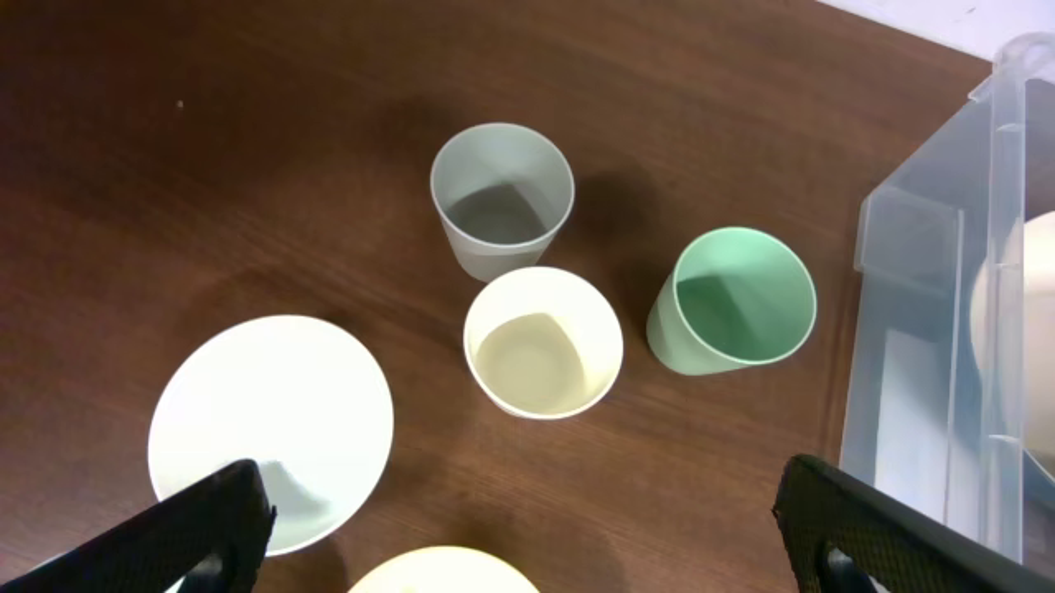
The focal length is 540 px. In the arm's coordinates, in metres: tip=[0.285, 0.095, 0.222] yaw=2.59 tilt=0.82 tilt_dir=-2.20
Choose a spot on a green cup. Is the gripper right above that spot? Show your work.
Green cup: at (734, 310)
Where the gripper would land: (491, 495)
Offset right in the picture ≈ 0.152 m
Offset up in the picture ≈ 0.114 m
Picture right, in the arm's axes = (cos(yaw), sin(yaw)) = (cos(2.59), sin(2.59)) = (-0.852, 0.524)
Picture up, in the arm's axes = (-sin(yaw), cos(yaw)) = (-0.524, -0.852)
Move = offset right * picture right + offset up * picture up = 0.152 * (-0.852, 0.524) + 0.114 * (-0.524, -0.852) = (-0.189, -0.017) m
New position = tip + move = (0.285, 0.095) + (-0.189, -0.017) = (0.096, 0.078) m
Distance to move = sqrt((-0.189)^2 + (-0.017)^2) = 0.190 m
Lined up (within 0.02 m)? 0.190 >= 0.02, so no
